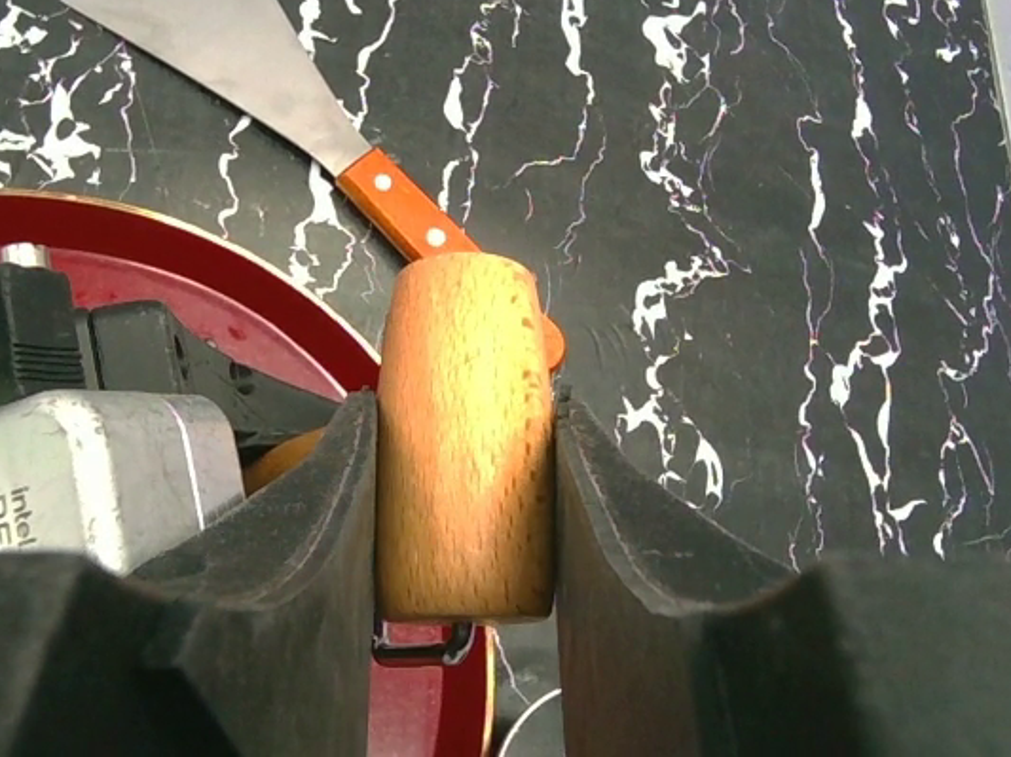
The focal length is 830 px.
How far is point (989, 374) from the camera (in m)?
0.431
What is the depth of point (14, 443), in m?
0.081
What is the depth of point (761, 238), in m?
0.407
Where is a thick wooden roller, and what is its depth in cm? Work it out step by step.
Location: (461, 391)
Edges: (464, 253), (464, 619)
Size in pixels = 619 - 253 = 366 px
Real size ≈ 5.9 cm
Depth = focal length · real size / size in pixels = 830 · 5.9 / 366 = 13.4 cm
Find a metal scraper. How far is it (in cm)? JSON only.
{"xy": [188, 6], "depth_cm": 33.9}
